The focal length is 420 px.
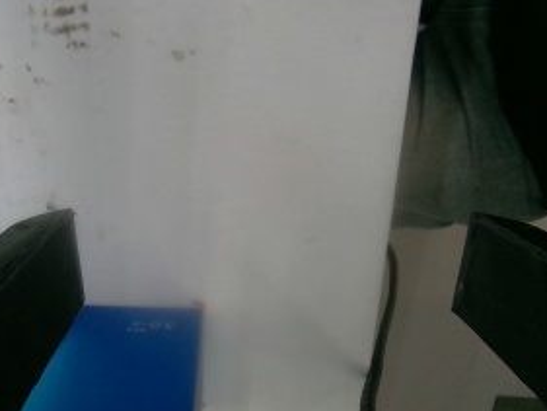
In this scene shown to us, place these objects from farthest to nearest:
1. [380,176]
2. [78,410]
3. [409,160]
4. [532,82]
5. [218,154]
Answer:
[409,160]
[532,82]
[380,176]
[218,154]
[78,410]

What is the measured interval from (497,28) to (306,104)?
22.4 cm

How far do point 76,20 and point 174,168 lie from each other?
0.120 m

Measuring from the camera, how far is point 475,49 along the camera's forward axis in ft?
1.402

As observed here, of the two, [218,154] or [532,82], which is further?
[532,82]

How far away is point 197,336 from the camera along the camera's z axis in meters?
0.296

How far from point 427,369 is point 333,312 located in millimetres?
932

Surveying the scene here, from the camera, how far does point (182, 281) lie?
0.327 m

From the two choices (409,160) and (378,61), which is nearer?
(378,61)

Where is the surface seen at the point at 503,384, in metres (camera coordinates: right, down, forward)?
(0.608, 0.479, 1.186)

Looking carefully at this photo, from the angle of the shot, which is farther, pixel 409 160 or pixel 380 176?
pixel 409 160

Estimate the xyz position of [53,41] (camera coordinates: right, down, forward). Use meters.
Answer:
(-0.151, -0.113, 0.275)

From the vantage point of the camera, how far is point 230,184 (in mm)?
315

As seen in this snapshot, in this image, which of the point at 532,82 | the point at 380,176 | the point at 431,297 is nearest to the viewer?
the point at 380,176

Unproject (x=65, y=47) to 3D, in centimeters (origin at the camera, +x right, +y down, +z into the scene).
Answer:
(-14.3, -10.9, 27.7)

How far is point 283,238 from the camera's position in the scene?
13.00 inches

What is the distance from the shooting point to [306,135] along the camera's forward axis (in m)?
0.315

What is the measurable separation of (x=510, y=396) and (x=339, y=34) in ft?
4.089

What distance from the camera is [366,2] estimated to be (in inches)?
11.79

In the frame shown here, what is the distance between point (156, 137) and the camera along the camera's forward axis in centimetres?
29.9

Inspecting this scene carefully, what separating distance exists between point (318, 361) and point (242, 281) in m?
0.098

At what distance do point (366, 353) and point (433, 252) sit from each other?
76.1 centimetres

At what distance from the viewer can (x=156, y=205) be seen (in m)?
0.311
